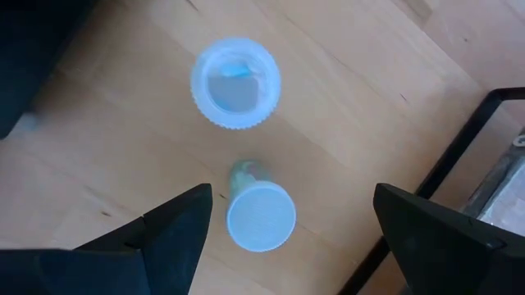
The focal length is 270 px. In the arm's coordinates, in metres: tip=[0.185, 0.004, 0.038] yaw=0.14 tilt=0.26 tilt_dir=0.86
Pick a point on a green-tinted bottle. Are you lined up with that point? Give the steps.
Green-tinted bottle: pixel (260, 215)
Where the gripper would land: (289, 196)
Offset right in the image ≈ -0.015 m
Offset up in the image ≈ -0.003 m
Image right, in the arm's axes = (cos(yaw), sin(yaw)) = (cos(0.14), sin(0.14)) = (0.990, 0.140)
Image up, in the arm's axes = (-sin(yaw), cos(yaw)) = (-0.140, 0.990)
Move = offset right × image right + offset up × image up = -0.015 × (0.990, 0.140) + (-0.003) × (-0.140, 0.990) = (-0.014, -0.005) m
Target = tip + move = (0.185, 0.004) + (-0.014, -0.005) = (0.171, -0.001) m
Length of the move = √((-0.014)² + (-0.005)²) = 0.015 m
Lined up (within 0.02 m)? 0.015 < 0.02, so yes
